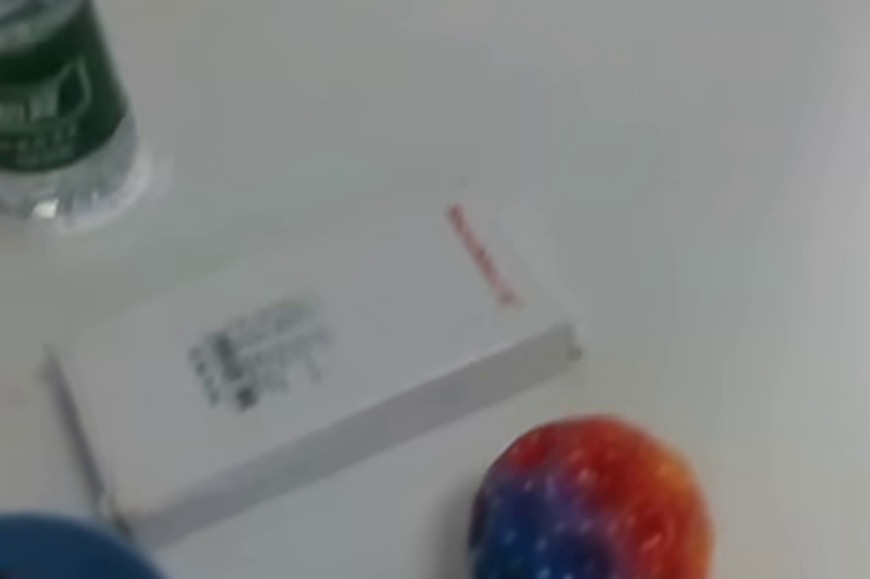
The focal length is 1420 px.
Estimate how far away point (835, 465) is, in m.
0.463
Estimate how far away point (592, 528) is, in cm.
37.8
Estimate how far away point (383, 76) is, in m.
0.584
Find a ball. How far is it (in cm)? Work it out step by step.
Position in the image: (592, 540)
Endpoints: (470, 540), (711, 540)
Size in the image = 711 - 470 = 241 px
True size ≈ 6.7 cm
Depth = focal length * true size / size in the image = 1420 * 6.7 / 241 = 39.5 cm
